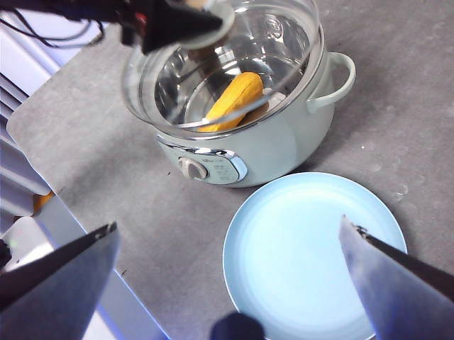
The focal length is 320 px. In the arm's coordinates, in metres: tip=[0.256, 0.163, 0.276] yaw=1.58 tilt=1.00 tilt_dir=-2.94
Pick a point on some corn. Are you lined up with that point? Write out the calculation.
Corn: pixel (233, 101)
Spot straight below the gripper: (297, 327)
Offset right in the picture ≈ -0.048 m
Offset up in the picture ≈ 0.259 m
Picture right, in the arm's axes = (cos(yaw), sin(yaw)) = (cos(1.58), sin(1.58)) = (-0.009, 1.000)
Picture up, in the arm's axes = (-sin(yaw), cos(yaw)) = (-1.000, -0.009)
Move = offset right × picture right + offset up × picture up = -0.048 × (-0.009, 1.000) + 0.259 × (-1.000, -0.009) = (-0.259, -0.050) m
Goal = tip + move = (0.256, 0.163) + (-0.259, -0.050) = (-0.003, 0.113) m
Length of the move = √((-0.259)² + (-0.050)²) = 0.264 m
Lined up (within 0.02 m)? 0.264 ≥ 0.02, so no
